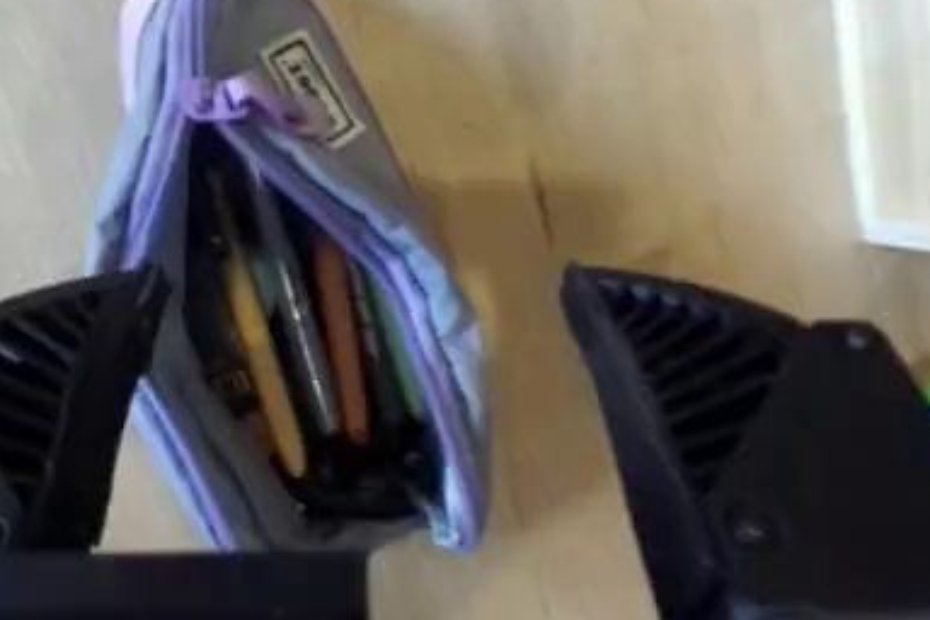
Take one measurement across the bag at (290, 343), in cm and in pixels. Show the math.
Real span ≈ 21.5 cm
Opposite edges: (125, 5), (386, 538)
Apparent span = √((386 - 125)² + (538 - 5)²) = 593 px
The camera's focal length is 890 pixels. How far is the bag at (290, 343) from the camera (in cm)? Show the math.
Distance = focal length × real span / apparent span = 890 × 21.5 / 593 = 32.3 cm
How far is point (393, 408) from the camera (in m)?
0.32
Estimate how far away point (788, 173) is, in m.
0.36
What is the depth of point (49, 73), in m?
0.34
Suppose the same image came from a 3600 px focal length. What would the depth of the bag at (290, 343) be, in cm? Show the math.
Distance = focal length × real span / apparent span = 3600 × 21.5 / 593 = 130.5 cm
